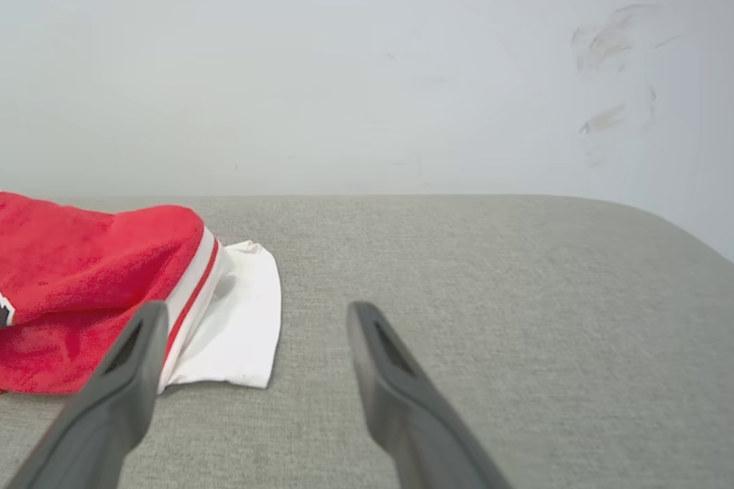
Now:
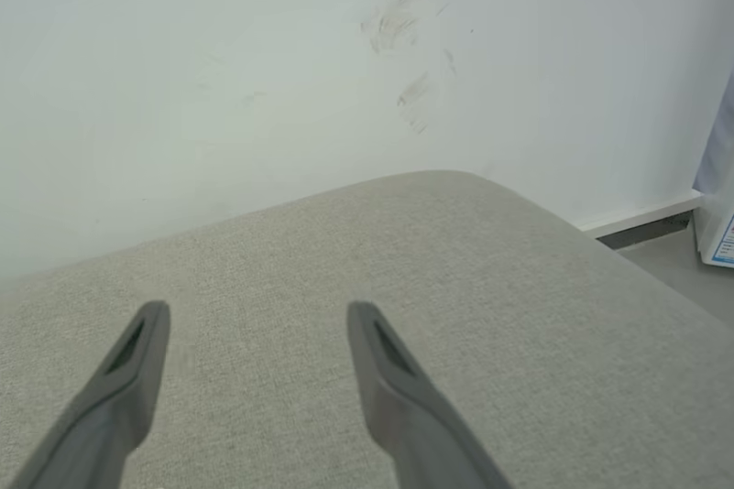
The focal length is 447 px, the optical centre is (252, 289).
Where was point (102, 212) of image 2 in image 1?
[247, 161]
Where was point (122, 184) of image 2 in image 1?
[276, 138]
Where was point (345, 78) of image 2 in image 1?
[537, 87]
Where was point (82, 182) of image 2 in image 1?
[240, 126]
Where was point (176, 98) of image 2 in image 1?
[360, 64]
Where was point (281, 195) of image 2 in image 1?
[428, 192]
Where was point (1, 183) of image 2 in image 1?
[164, 106]
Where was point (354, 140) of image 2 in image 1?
[522, 155]
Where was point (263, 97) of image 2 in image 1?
[447, 86]
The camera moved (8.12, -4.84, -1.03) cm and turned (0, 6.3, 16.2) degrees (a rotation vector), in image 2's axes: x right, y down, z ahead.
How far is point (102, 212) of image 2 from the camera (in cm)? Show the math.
Match in image 1: (247, 161)
Lens distortion: small
Corrected for the turn = (247, 161) rotated by (0, -6.3, -16.2) degrees = (162, 173)
Disparity in x = 162 − 102 = 60 px
Pixels from centre = 162 − 252 = -90 px
Depth = (focal length × move right − pixels from centre × move ahead) / disparity = (447 × 8.12 − (-90) × (-1.03)) / 60 = (3629.64 − 92.7) / 60 = 3536.94 / 60 = 58.9 cm
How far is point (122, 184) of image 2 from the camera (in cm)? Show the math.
Match in image 1: (276, 138)
Lens distortion: small
Corrected for the turn = (276, 138) rotated by (0, -6.3, -16.2) degrees = (184, 143)
Disparity in x = 184 − 122 = 62 px
Pixels from centre = 184 − 252 = -68 px
Depth = (focal length × move right − pixels from centre × move ahead) / disparity = (447 × 8.12 − (-68) × (-1.03)) / 62 = (3629.64 − 70.04) / 62 = 3559.6 / 62 = 57.4 cm
